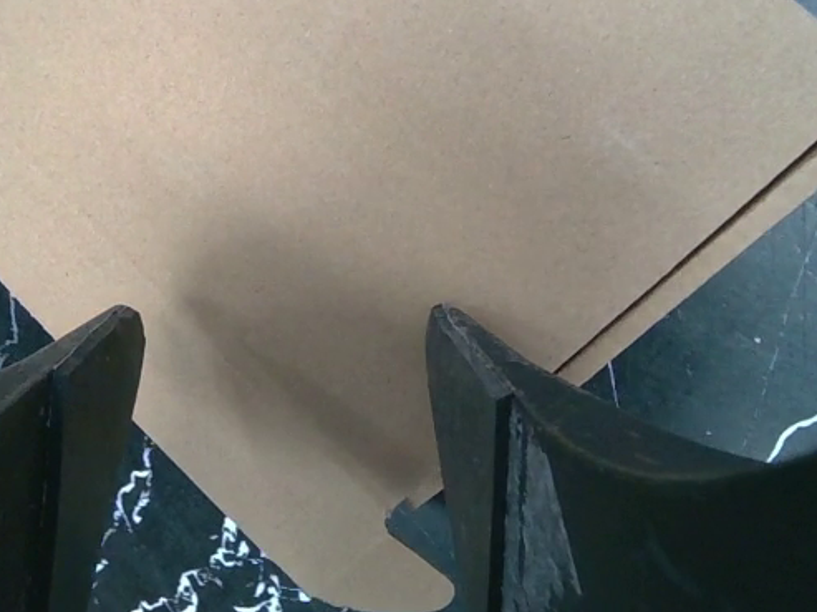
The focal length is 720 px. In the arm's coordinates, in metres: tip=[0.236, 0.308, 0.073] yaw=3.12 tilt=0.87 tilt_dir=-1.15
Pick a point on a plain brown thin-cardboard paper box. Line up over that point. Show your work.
Plain brown thin-cardboard paper box: at (294, 83)
Where the gripper would land: (309, 309)
Error right in the image ≈ -0.004 m
Error up in the image ≈ 0.050 m
Image right, in the arm's axes = (cos(yaw), sin(yaw)) = (cos(3.12), sin(3.12)) = (-1.000, 0.022)
Image up, in the arm's axes = (-sin(yaw), cos(yaw)) = (-0.022, -1.000)
Move = error right × image right + error up × image up = -0.004 × (-1.000, 0.022) + 0.050 × (-0.022, -1.000) = (0.003, -0.050) m
New position = tip + move = (0.236, 0.308) + (0.003, -0.050) = (0.239, 0.258) m
Distance to move = √(0.003² + (-0.050)²) = 0.050 m
Already lined up (within 0.02 m)? 0.050 ≥ 0.02, so no
